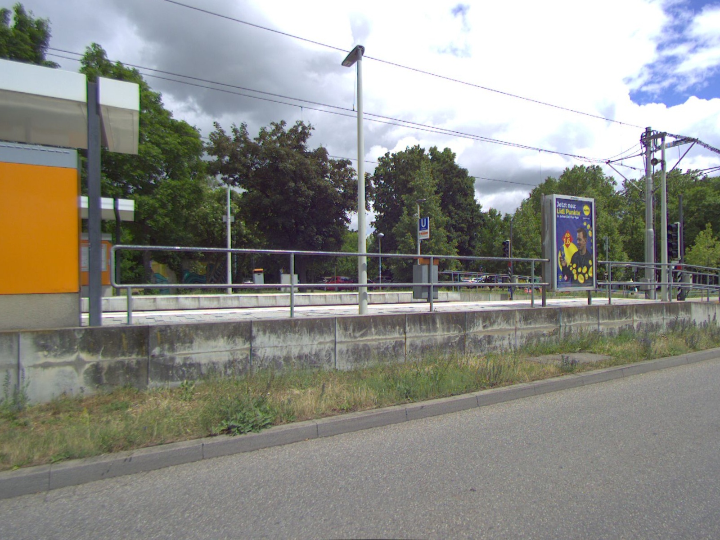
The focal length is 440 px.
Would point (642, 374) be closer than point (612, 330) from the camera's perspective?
Yes

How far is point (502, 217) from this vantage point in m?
42.6

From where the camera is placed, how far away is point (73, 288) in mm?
5122

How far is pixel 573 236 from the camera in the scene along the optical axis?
29.5 feet

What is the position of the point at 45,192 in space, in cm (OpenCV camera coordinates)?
(-347, -83, 504)

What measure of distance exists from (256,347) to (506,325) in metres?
4.53

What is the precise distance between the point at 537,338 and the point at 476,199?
29.9 m

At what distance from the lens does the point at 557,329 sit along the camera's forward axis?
28.0ft

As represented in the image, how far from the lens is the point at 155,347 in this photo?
5.33m

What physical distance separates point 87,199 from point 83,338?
150cm

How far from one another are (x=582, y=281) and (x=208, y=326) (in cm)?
745

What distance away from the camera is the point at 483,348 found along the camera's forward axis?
25.0 ft

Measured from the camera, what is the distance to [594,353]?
292 inches

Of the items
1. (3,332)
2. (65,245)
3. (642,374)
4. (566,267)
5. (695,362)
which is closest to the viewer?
(3,332)

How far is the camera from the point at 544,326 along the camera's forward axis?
8351 millimetres

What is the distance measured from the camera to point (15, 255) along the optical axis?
4.91 m

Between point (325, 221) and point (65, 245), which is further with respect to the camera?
point (325, 221)

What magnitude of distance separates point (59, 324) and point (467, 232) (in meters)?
33.8

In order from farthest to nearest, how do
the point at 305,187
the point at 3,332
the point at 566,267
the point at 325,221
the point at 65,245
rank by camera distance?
the point at 325,221, the point at 305,187, the point at 566,267, the point at 65,245, the point at 3,332

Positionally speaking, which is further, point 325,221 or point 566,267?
point 325,221

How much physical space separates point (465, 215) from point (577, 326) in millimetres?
27966

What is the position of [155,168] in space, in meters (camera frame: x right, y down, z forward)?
(-11.30, -5.37, 25.06)

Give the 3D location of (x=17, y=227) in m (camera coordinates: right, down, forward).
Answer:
(-3.69, -0.43, 4.94)
